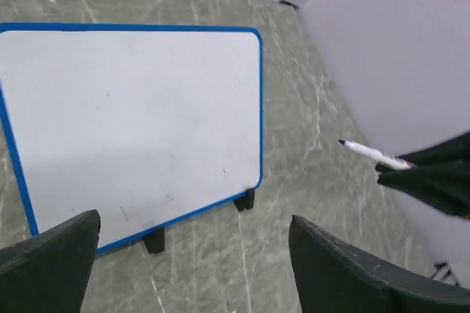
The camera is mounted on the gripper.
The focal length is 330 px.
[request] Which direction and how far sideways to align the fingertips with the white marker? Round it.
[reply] Right: 17 centimetres.
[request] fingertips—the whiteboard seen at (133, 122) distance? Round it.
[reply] 20 centimetres.
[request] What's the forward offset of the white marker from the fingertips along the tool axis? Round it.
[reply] 12 centimetres.
